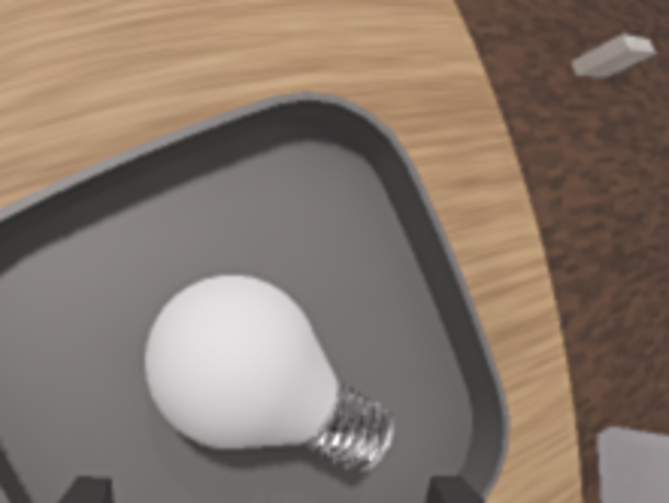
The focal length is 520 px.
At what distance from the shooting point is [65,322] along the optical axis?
16.8 centimetres

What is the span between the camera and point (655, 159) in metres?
1.693

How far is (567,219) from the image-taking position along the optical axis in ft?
4.666

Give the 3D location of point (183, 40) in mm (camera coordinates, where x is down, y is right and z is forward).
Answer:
(-93, -60, 207)

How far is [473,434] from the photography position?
0.738ft

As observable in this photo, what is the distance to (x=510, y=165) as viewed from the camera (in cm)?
26.4

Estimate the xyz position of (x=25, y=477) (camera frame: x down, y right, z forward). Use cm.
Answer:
(7.9, -11.1, 15.1)

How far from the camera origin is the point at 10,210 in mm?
147

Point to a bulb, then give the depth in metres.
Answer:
(255,377), 0.137 metres

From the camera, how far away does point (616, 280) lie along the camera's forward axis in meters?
1.482

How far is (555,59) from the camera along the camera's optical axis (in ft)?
5.042

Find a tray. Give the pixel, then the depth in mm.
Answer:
(86, 404), 165 mm
